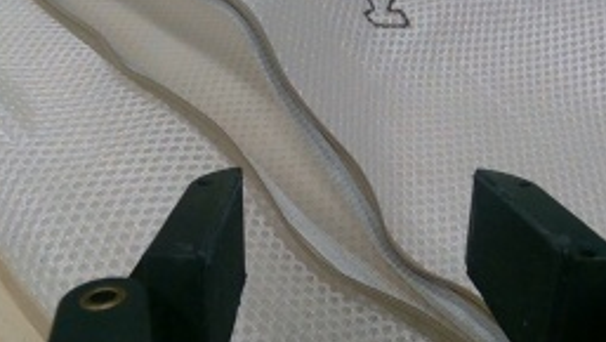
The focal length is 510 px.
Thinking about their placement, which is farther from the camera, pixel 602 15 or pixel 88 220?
pixel 602 15

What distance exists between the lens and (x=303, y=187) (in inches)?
7.03

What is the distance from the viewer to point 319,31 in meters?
0.203

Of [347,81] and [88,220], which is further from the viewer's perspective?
[347,81]

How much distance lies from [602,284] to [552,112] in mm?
158

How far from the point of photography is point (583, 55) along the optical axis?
8.74 inches

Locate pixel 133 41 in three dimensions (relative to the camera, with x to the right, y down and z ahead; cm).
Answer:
(-7.1, -5.4, 21.5)

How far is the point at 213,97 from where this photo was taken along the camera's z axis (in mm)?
201

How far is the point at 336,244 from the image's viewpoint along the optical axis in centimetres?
16.7

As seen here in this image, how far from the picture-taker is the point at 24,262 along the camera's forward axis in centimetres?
15.3

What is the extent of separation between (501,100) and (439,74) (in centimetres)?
2.7

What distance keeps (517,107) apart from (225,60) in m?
0.122

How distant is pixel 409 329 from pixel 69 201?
11.3 cm

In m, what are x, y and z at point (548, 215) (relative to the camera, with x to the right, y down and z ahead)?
(0.039, 0.007, 0.081)

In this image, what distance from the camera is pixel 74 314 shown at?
6.4 cm

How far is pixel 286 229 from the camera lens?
0.542 ft

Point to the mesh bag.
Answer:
(522, 69)

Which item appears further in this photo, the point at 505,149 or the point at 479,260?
the point at 505,149
